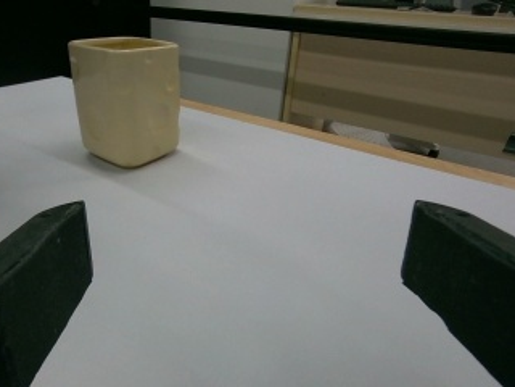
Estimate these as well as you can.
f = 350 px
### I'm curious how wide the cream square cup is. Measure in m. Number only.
0.098

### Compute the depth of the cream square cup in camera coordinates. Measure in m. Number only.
0.287

